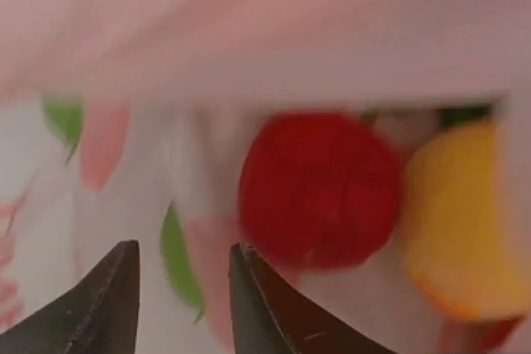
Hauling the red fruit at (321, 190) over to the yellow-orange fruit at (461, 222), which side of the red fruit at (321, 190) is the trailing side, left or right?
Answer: left
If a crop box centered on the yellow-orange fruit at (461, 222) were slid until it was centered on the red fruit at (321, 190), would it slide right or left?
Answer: left
